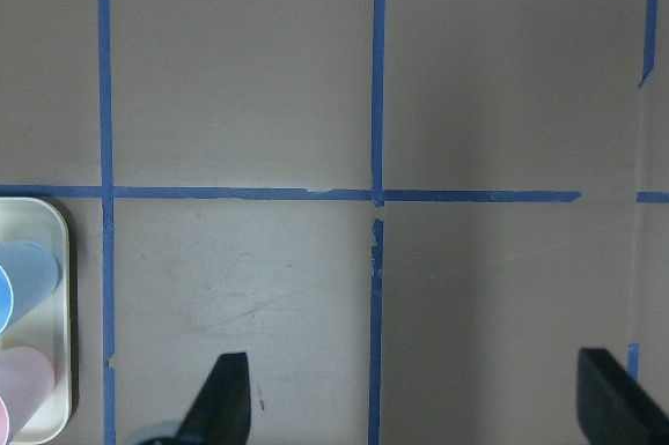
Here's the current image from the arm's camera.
Input: Would a 40 cm advance of the TCP along its approach vector fall short of the IKEA cup at column 27, row 271? Write 1 for yes and 0 for no.
Output: 0
Input: Is the IKEA cup at column 27, row 271 right of the gripper or left of it?
Output: I'd say left.
